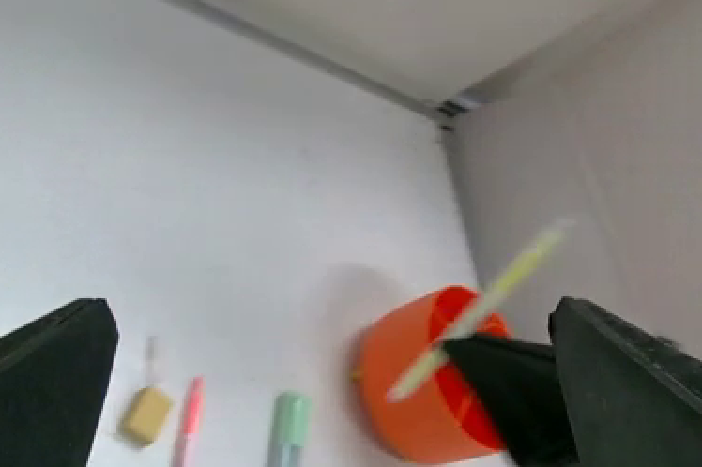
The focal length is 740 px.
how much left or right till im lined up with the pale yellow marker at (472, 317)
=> 7.0 centimetres right, approximately.
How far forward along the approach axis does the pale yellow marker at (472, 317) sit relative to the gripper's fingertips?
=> Approximately 14.8 centimetres.
